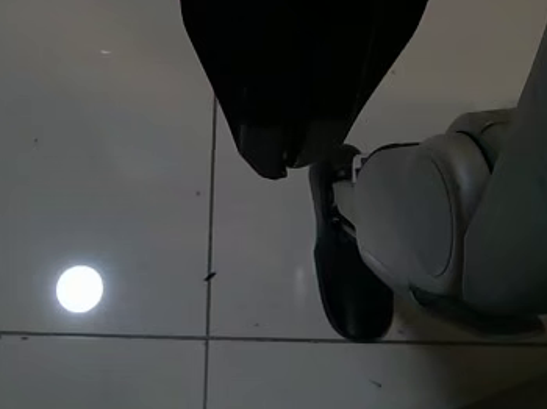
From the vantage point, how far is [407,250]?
0.942 feet

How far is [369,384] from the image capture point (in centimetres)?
59.1

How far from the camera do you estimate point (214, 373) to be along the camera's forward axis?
57.6 cm

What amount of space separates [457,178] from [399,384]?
1.306 feet

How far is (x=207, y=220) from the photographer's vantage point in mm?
615

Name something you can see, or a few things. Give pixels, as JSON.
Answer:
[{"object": "tiled floor", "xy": [46, 164]}]

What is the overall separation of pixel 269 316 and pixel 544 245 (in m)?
0.43

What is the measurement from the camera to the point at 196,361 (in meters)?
0.58

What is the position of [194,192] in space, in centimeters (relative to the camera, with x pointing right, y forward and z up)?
(-8.1, 62.0, 1.1)

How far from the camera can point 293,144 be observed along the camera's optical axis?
0.273 feet

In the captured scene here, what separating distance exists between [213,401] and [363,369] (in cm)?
14.8

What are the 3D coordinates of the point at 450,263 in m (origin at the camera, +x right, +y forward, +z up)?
(0.070, 0.250, -0.024)

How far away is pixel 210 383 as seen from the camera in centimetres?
57.3

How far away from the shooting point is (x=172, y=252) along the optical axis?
60.3 cm
